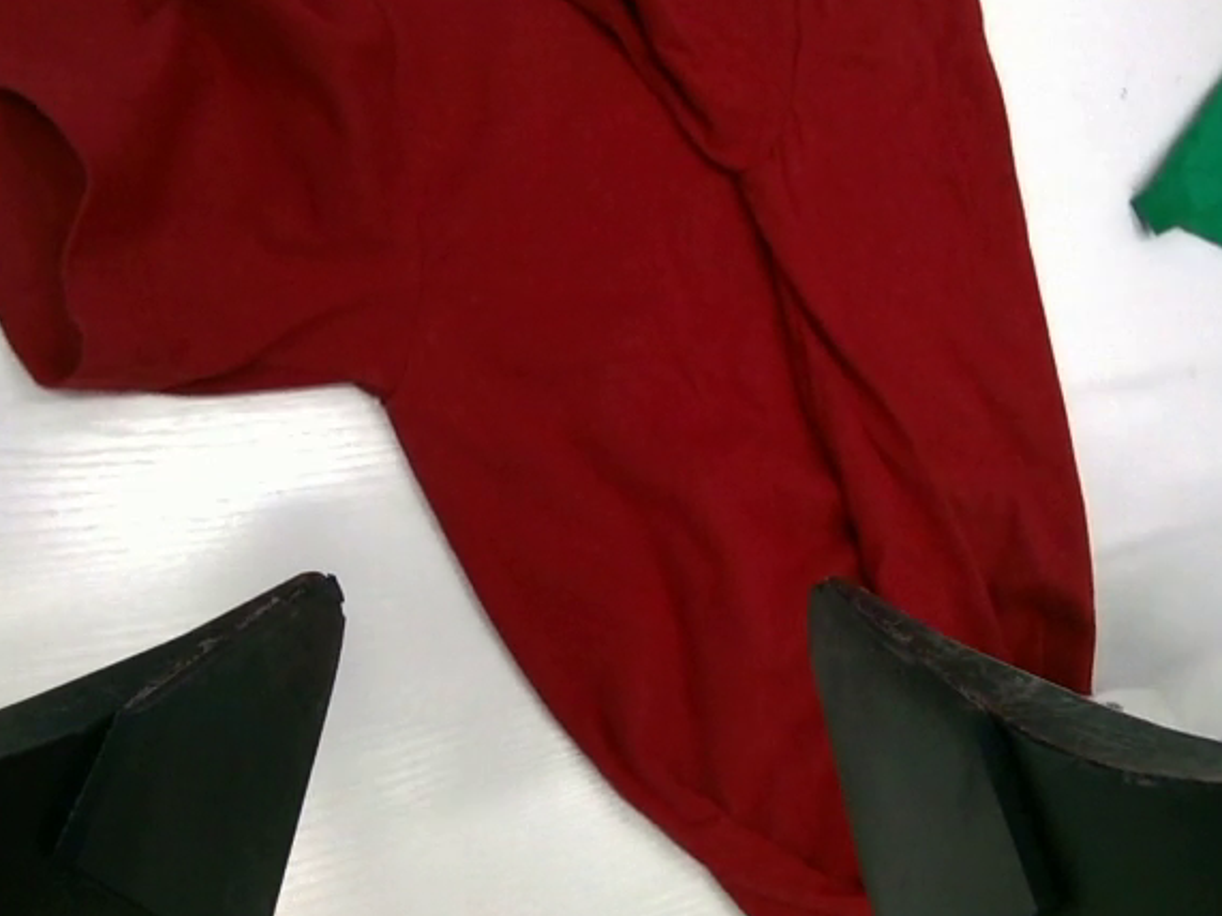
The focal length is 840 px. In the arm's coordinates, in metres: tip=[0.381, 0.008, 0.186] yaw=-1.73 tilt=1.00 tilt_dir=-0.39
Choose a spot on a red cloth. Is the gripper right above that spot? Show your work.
Red cloth: at (698, 343)
Where the gripper would land: (437, 568)
Gap right in the image ≈ 0.105 m
Gap up in the image ≈ 0.090 m
Image right, in the arm's axes = (cos(yaw), sin(yaw)) = (cos(-1.73), sin(-1.73)) = (-0.159, -0.987)
Image up, in the arm's axes = (-sin(yaw), cos(yaw)) = (0.987, -0.159)
Move = gap right · image right + gap up · image up = 0.105 · (-0.159, -0.987) + 0.090 · (0.987, -0.159) = (0.072, -0.118) m
Target = tip + move = (0.381, 0.008) + (0.072, -0.118) = (0.453, -0.110) m
Distance to move = √(0.072² + (-0.118)²) = 0.138 m
Lined up (within 0.02 m)? 0.138 ≥ 0.02, so no
